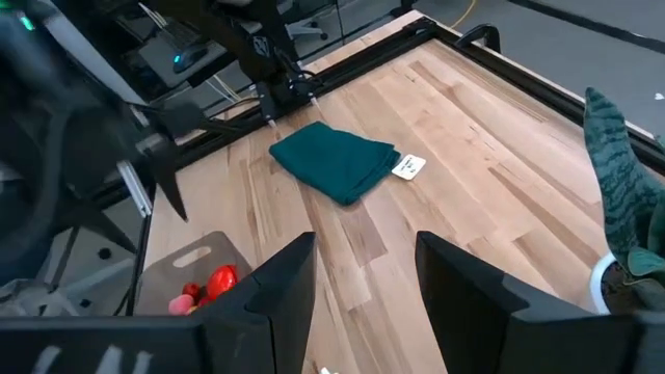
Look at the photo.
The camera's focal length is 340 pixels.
**Give me the depth of the potted plant at pixel (640,204). Roughly is fine.**
23 centimetres.

**To grab the small white tag at pixel (411,162), do I steer left or right?**
Right.

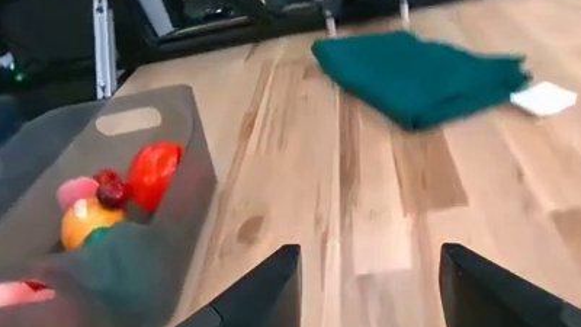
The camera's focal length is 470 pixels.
**Give me the depth of the dark green cloth at pixel (429,82). Roughly is fine.**
46 centimetres.

**To grab the small white tag at pixel (545,99), do I steer left or right?**
Right.

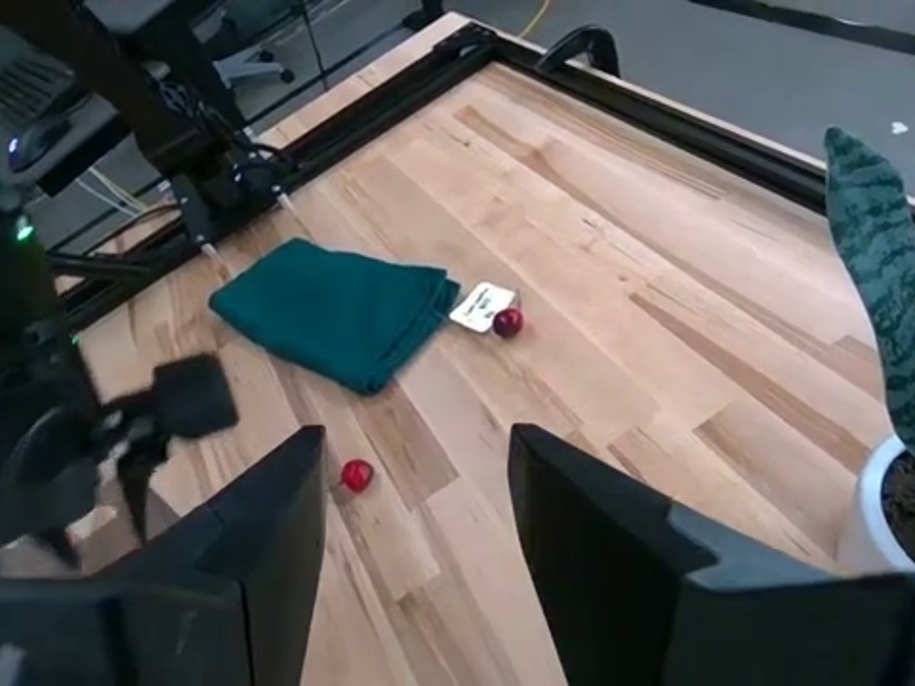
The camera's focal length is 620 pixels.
**Give me the depth of the white tag at pixel (490,298). Roughly is fine.**
52 centimetres.

**To grab the white tag at pixel (490,298), do I steer left or right?**
Right.

